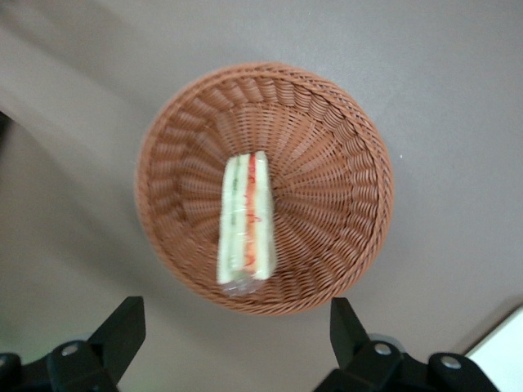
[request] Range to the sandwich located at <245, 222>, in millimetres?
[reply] 327 millimetres.
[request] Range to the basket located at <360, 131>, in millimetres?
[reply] 323 millimetres.
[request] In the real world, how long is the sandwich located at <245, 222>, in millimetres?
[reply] 158 millimetres.
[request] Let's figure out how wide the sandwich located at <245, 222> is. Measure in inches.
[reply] 2.2 inches.
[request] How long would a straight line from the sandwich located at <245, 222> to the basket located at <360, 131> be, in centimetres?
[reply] 15.0 centimetres.
